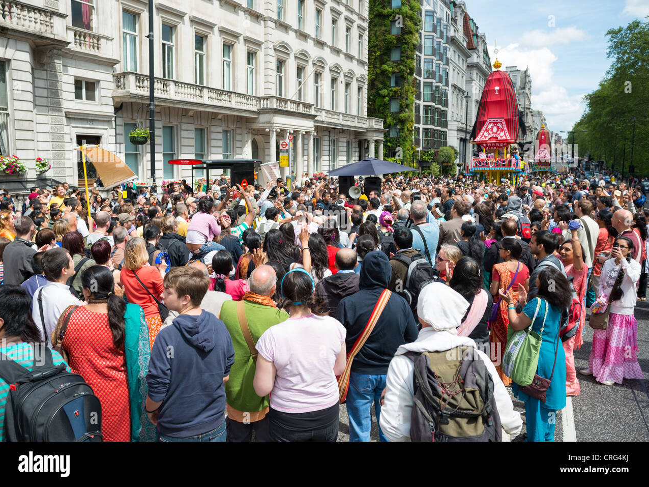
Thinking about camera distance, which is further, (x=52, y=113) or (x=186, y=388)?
(x=52, y=113)

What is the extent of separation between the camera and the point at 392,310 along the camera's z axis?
154 inches

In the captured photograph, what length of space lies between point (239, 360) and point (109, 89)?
61.3 feet

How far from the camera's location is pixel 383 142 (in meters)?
46.7

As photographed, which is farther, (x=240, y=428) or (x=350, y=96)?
(x=350, y=96)

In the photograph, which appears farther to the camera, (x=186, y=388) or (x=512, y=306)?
(x=512, y=306)

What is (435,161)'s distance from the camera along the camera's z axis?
57559mm

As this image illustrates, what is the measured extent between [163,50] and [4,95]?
8.95 m

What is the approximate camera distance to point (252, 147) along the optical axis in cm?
2968

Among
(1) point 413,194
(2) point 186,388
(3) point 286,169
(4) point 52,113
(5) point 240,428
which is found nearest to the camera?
(2) point 186,388

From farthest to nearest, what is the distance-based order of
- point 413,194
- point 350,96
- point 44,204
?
point 350,96, point 413,194, point 44,204

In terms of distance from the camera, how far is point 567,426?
479cm

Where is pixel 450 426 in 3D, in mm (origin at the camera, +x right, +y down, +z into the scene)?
(673, 978, 2558)

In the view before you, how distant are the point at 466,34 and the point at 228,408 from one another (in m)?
83.7

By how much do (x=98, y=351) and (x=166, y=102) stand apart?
19.5 m

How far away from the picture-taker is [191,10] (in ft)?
76.0

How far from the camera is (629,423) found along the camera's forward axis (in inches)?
191

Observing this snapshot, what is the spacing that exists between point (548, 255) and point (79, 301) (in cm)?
471

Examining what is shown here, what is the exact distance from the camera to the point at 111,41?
1879 centimetres

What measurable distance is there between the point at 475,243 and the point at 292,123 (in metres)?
24.8

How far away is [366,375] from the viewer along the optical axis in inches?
156

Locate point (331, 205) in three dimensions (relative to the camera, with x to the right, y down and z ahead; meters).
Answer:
(0.18, -0.94, 11.77)

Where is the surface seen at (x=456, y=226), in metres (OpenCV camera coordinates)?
(2.06, -0.27, 7.45)
